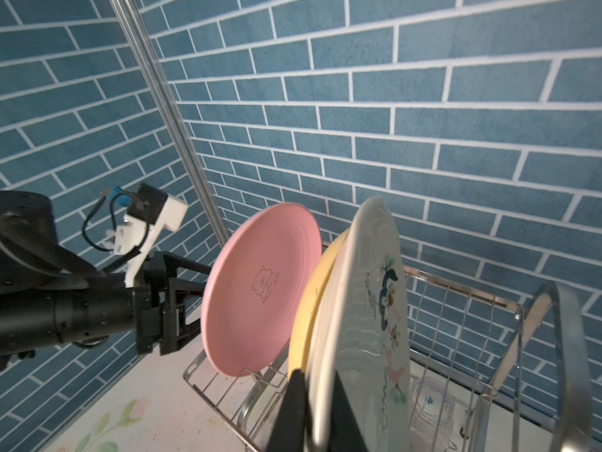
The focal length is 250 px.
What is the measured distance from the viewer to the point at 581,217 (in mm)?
278

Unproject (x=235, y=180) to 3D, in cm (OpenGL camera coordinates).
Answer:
(-17.0, 11.0, -68.1)

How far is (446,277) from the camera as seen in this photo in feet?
1.418

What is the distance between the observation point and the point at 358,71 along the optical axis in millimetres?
349

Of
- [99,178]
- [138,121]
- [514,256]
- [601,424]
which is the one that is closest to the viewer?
[514,256]

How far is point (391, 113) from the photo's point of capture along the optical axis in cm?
35.0

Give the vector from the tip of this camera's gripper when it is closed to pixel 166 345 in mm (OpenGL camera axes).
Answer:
(-128, -51, -147)

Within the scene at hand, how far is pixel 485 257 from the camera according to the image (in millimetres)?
371

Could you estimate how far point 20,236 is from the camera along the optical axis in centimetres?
18.0

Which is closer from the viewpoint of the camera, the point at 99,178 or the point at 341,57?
the point at 341,57

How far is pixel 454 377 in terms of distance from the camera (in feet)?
1.734

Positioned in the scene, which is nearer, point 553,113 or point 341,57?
point 553,113

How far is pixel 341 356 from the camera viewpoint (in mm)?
107

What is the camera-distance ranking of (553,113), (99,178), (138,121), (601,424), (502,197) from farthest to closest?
(138,121)
(99,178)
(601,424)
(502,197)
(553,113)

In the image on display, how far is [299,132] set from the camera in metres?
0.465

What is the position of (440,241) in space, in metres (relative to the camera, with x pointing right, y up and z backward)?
(0.228, -0.024, -0.403)

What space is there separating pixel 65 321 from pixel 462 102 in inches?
17.31

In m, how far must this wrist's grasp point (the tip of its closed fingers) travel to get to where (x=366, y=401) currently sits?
0.049

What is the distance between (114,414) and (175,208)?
0.626 m

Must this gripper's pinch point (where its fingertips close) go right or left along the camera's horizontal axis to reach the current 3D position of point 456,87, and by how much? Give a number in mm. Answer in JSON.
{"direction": "right", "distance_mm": 176}

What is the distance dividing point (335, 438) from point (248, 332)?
27.1cm

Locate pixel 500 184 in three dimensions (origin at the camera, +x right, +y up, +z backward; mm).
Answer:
(253, 49, -311)

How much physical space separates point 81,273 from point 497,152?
17.40 inches

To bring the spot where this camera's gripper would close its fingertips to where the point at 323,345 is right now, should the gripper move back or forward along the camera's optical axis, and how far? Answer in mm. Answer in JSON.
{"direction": "back", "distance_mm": 17}

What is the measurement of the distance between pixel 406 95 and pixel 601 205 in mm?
243

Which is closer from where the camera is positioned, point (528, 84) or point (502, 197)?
point (528, 84)
